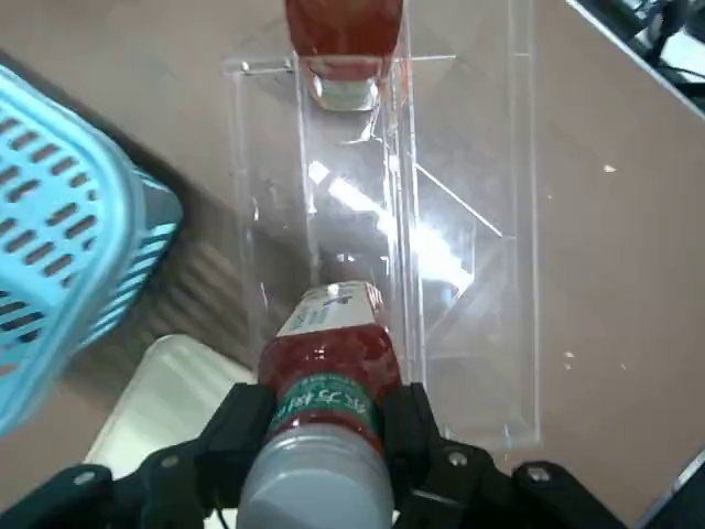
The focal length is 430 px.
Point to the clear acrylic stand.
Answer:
(485,320)

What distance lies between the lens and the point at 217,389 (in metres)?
0.45

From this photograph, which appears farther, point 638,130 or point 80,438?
point 80,438

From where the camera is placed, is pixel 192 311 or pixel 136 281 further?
pixel 192 311

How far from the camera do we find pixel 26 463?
18.05 inches

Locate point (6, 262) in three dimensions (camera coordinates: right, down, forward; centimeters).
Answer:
(-35.6, -0.6, 42.9)

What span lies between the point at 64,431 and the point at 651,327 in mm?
640

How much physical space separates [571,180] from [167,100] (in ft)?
1.35

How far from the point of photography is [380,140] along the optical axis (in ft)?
1.39

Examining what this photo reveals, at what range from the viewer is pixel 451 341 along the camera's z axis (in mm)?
449

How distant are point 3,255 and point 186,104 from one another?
242mm

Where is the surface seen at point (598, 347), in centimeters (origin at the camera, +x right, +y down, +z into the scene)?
(25.9, 8.4, 45.2)

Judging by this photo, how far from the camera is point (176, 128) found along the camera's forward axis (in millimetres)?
422

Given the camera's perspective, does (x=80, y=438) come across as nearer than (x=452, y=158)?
No

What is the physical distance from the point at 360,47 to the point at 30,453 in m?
0.53

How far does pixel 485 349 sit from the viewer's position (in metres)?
0.45

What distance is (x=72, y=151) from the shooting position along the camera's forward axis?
251 mm

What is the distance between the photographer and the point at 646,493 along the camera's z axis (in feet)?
1.55
